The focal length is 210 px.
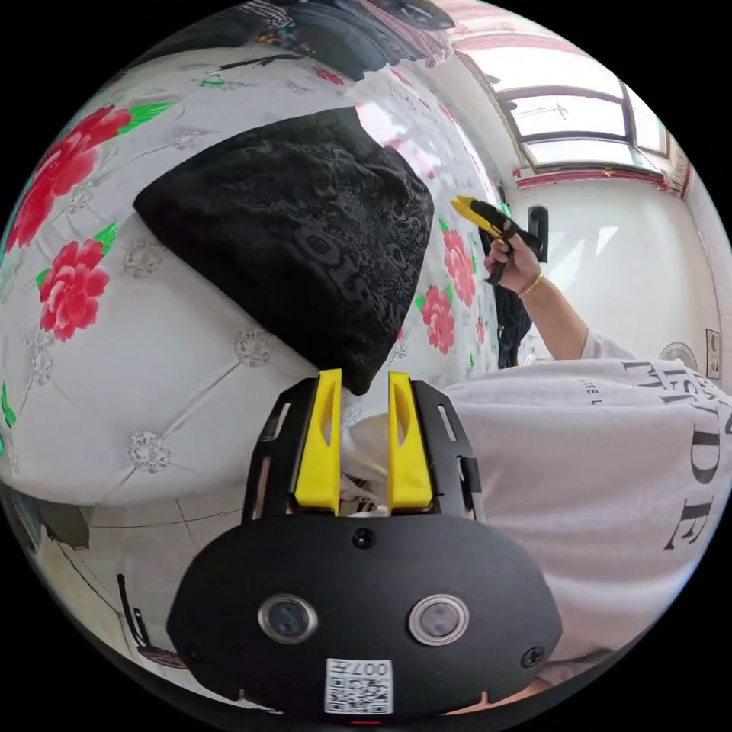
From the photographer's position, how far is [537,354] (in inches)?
60.18

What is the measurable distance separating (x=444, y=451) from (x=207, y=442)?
0.149 metres

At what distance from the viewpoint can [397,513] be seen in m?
0.060

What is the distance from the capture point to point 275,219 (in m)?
0.117

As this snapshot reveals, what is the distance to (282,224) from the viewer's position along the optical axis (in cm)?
12.0

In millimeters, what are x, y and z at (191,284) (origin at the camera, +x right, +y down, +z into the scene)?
(-122, -60, 111)

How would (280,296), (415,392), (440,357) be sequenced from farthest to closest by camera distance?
1. (440,357)
2. (280,296)
3. (415,392)

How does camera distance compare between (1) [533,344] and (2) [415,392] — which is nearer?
(2) [415,392]

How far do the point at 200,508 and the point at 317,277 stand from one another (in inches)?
7.47

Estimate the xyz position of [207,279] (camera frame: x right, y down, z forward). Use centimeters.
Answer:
(-11.3, -6.5, 11.8)

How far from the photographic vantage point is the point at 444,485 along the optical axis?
6.4 cm

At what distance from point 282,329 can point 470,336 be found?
1.442ft

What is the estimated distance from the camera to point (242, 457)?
0.137 metres

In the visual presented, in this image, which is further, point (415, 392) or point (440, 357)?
point (440, 357)

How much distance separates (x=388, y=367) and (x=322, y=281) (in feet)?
0.464

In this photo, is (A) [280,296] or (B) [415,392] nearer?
(B) [415,392]

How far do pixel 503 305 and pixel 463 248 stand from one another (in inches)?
14.45

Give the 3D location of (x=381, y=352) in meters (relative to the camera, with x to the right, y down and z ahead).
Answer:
(0.013, -0.017, 0.195)

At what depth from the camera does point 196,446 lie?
11.4 cm

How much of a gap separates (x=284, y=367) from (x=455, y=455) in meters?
0.138

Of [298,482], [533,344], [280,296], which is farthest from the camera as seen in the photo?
[533,344]

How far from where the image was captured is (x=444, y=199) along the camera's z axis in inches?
15.57

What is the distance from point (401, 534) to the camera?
0.047 meters
